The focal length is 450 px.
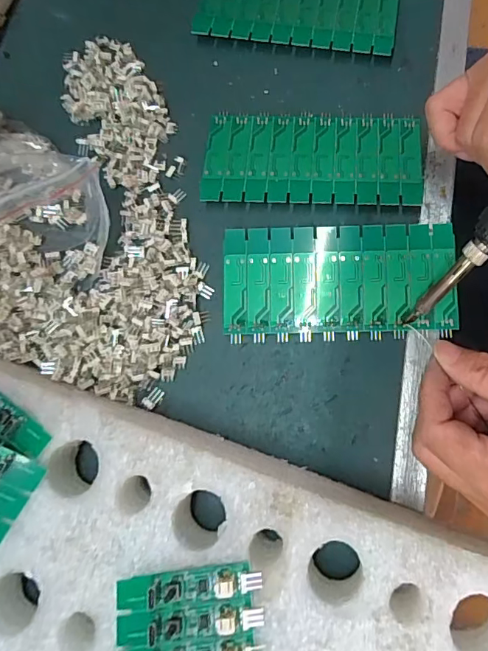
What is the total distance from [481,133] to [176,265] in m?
0.193

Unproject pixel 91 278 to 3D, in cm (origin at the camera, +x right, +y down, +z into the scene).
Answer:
(-8.9, -3.6, 30.8)

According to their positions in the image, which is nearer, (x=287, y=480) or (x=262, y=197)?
(x=287, y=480)

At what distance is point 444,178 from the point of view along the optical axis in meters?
0.258

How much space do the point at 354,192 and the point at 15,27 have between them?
276 millimetres

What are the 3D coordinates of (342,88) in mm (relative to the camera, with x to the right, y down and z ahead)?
(67, -163, 275)

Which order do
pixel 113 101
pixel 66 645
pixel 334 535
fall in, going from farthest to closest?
pixel 113 101
pixel 66 645
pixel 334 535

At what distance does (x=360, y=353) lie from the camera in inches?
10.67

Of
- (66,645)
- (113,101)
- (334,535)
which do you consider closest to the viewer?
(334,535)

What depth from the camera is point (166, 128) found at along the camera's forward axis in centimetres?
30.0

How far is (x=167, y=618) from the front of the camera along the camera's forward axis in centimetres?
25.2

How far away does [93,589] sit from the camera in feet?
0.875

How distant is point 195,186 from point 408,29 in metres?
0.186

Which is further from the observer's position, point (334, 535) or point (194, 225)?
point (194, 225)

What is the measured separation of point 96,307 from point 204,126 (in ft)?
0.437

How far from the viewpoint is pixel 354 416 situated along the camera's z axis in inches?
10.68

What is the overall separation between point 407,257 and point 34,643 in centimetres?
25.9

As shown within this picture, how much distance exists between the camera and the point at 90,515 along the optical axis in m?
0.270

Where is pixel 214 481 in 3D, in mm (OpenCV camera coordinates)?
(-9, 72, 256)

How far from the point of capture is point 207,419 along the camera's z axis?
29.1cm

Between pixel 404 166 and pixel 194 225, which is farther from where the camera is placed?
pixel 194 225

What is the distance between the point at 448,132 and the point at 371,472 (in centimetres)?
19.4

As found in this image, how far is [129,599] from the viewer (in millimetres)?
260
